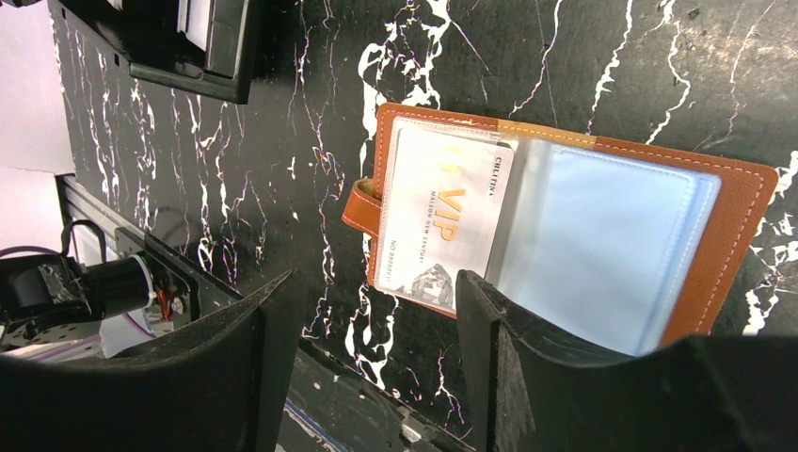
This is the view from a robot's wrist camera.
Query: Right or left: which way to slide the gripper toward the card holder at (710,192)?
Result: right
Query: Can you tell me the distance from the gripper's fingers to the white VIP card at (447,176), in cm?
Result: about 7 centimetres
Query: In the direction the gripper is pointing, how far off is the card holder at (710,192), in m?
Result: about 0.01 metres
